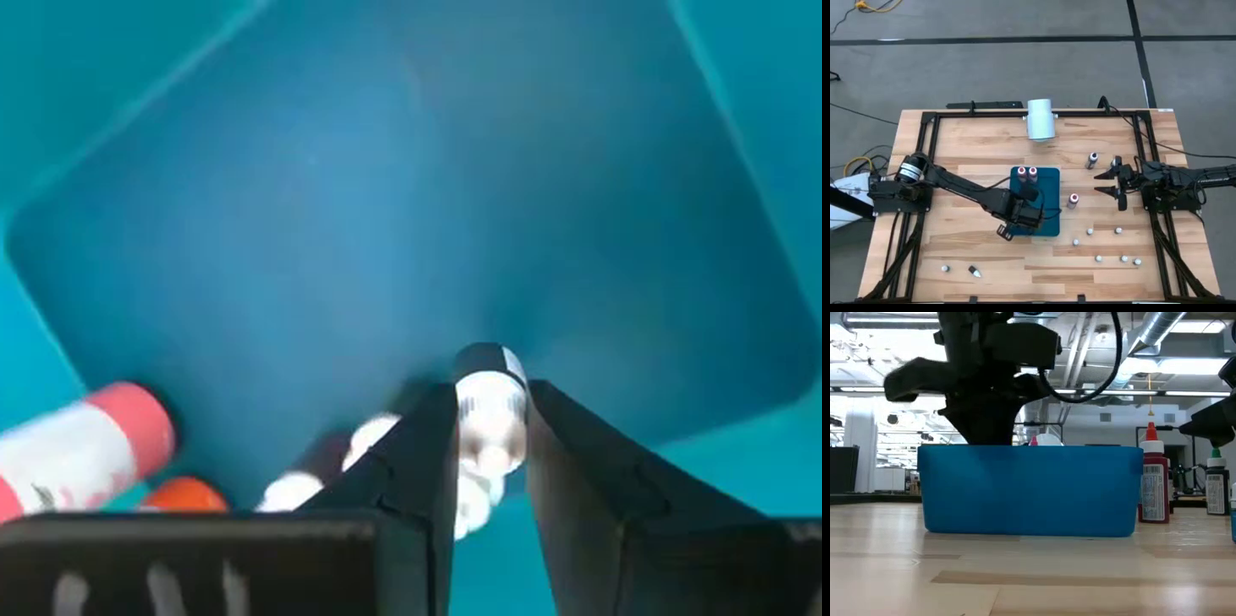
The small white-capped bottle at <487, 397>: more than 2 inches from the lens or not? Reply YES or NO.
YES
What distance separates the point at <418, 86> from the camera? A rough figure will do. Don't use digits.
six inches
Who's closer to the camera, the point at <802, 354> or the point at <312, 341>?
the point at <802, 354>
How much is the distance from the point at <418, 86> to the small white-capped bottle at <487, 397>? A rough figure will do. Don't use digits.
four inches
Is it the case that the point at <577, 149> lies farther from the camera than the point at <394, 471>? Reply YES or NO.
YES
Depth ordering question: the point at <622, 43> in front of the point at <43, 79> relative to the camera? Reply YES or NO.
YES
